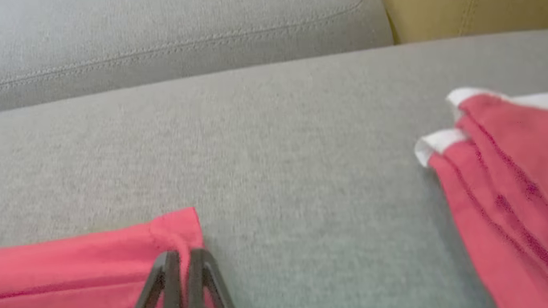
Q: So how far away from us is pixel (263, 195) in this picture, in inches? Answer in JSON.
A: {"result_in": 7.1}
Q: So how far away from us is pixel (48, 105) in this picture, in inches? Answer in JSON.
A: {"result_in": 11.2}
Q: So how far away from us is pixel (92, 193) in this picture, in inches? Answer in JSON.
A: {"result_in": 7.3}
